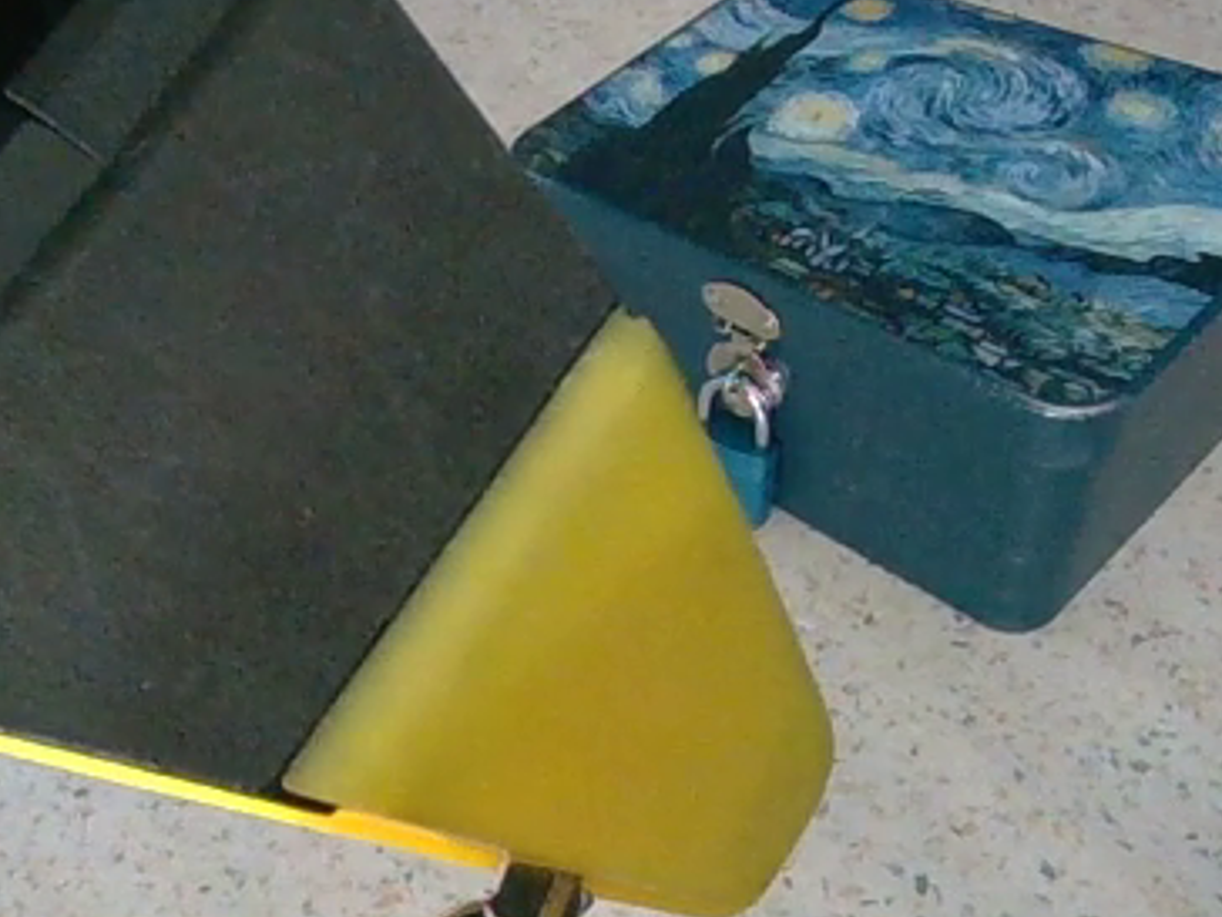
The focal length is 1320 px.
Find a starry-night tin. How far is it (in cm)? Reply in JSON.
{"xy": [1028, 243], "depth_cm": 29.4}
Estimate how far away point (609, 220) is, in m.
0.333
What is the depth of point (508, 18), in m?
0.556
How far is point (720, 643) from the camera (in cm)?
8.5
